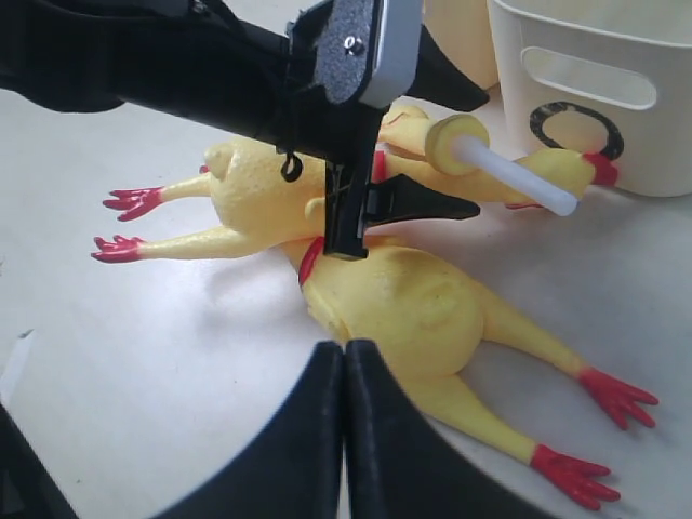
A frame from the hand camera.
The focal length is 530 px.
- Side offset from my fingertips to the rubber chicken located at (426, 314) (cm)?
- My estimate is 4.8 cm right.
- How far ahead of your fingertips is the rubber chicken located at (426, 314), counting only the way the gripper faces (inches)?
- Looks like 6.4 in.
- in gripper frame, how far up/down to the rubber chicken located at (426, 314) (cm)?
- Move 7.3 cm down.
